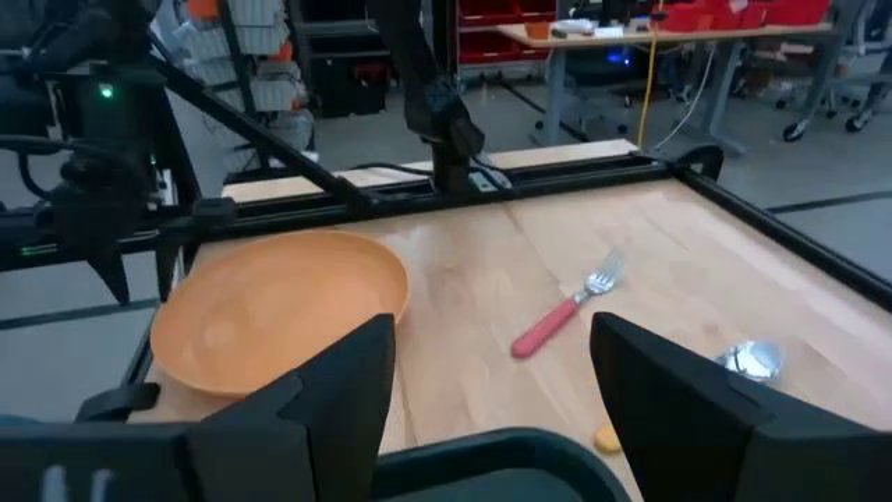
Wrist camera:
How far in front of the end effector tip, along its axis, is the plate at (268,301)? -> About 13.4 in.
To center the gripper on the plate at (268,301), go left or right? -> Left.
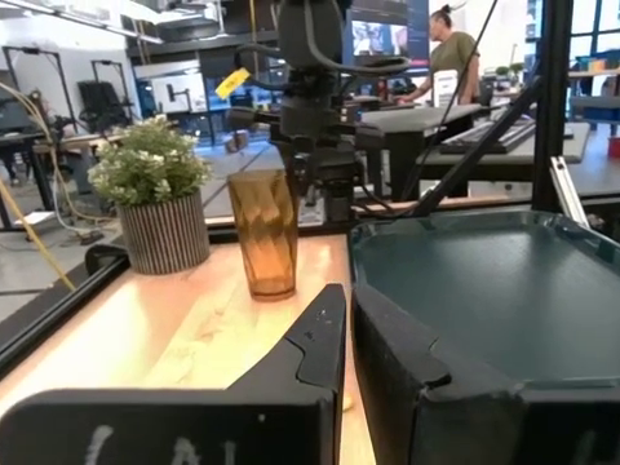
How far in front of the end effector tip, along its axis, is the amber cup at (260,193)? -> About 14.4 in.
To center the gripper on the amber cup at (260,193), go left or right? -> Left.
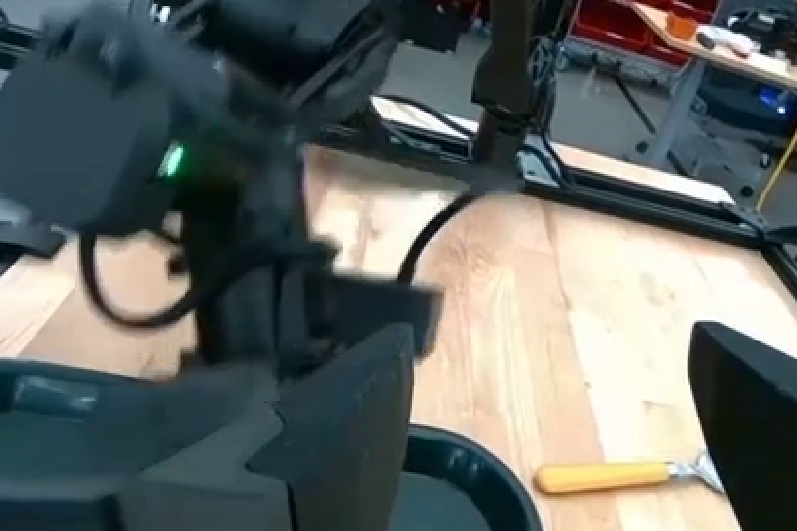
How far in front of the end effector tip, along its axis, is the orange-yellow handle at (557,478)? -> About 8.9 in.
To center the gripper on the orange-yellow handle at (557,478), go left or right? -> Right.
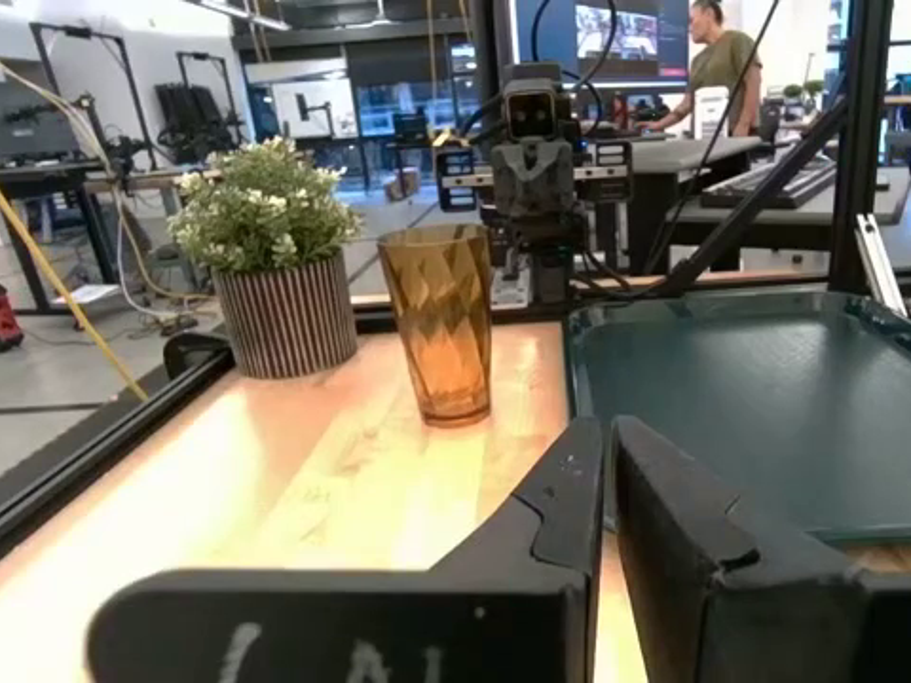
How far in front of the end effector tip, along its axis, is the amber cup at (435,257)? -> About 14.2 in.
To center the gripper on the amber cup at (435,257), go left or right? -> Left.
